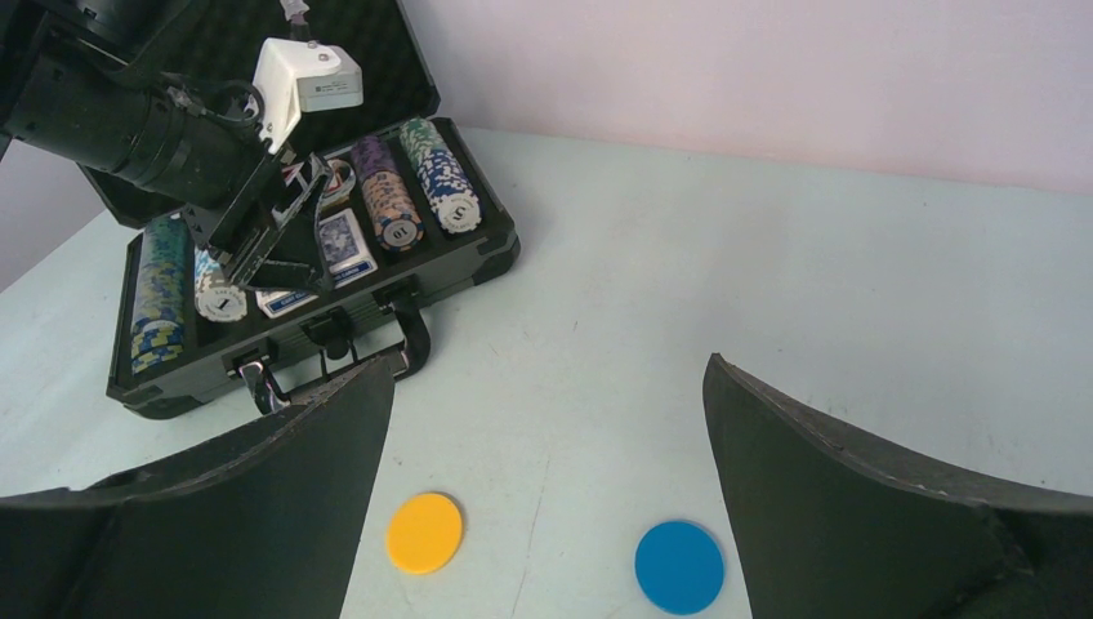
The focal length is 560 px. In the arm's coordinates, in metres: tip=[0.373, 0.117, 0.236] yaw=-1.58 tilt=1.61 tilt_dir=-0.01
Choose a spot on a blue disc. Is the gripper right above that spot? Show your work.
Blue disc: pixel (677, 560)
Going straight down, the gripper lands at: (616, 594)
Offset right in the picture ≈ 0.037 m
Offset up in the picture ≈ 0.016 m
Picture right, in the arm's axes = (cos(yaw), sin(yaw)) = (cos(-1.58), sin(-1.58)) = (-0.009, -1.000)
Picture up, in the arm's axes = (-sin(yaw), cos(yaw)) = (1.000, -0.009)
Move = offset right × picture right + offset up × picture up = 0.037 × (-0.009, -1.000) + 0.016 × (1.000, -0.009) = (0.016, -0.037) m
New position = tip + move = (0.373, 0.117) + (0.016, -0.037) = (0.389, 0.080) m
Length of the move = √(0.016² + (-0.037)²) = 0.040 m
Lined up (within 0.02 m)? 0.040 ≥ 0.02, so no
